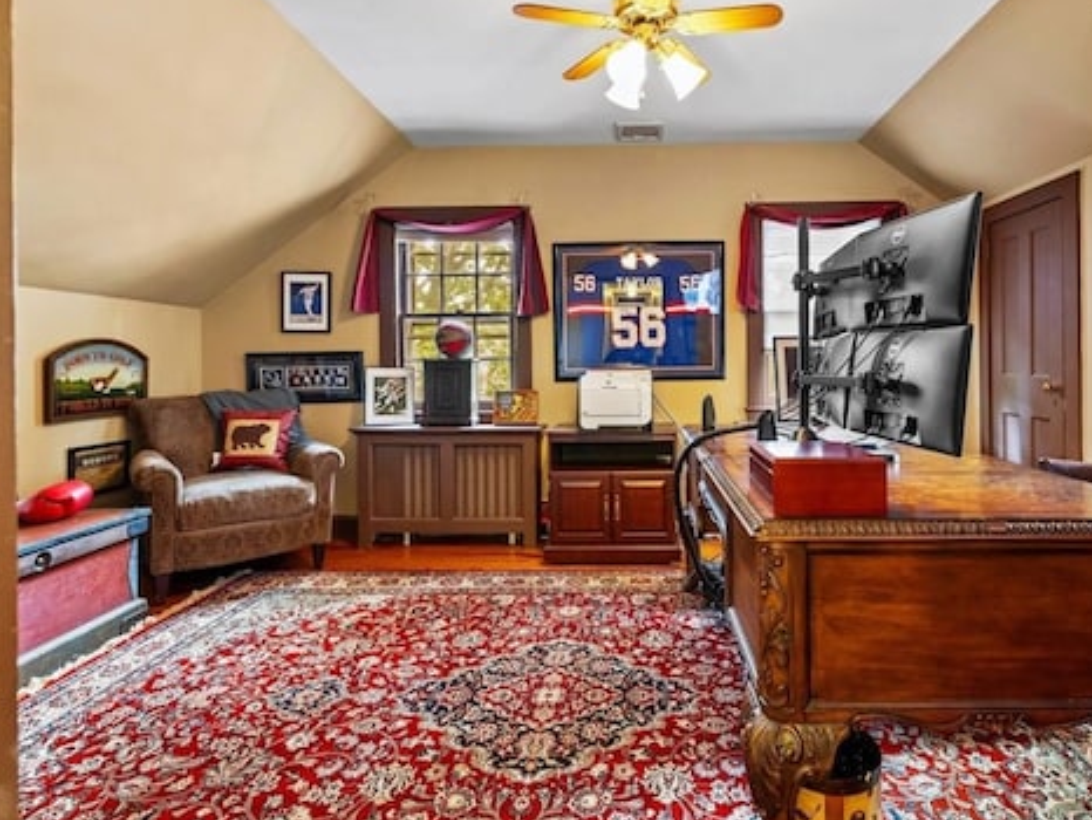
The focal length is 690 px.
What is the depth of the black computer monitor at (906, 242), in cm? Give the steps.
Edges: (819, 266), (975, 265)
Physical span ≈ 29.2 cm
Span in pixels = √((975 − 819)² + (266 − 265)²) = 156 px
Depth = focal length × physical span / span in pixels = 690 × 29.2 / 156 = 129.2 cm
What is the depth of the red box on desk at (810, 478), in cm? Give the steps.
Edges: (750, 476), (887, 476)
Physical span ≈ 22.4 cm
Span in pixels = 887 − 750 = 137 px
Depth = focal length × physical span / span in pixels = 690 × 22.4 / 137 = 112.8 cm
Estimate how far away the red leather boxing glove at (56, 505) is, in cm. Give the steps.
Edges: (18, 514), (93, 490)
Physical span ≈ 32.2 cm
Span in pixels = √((93 − 18)² + (514 − 490)²) = 79 px
Depth = focal length × physical span / span in pixels = 690 × 32.2 / 79 = 281.2 cm
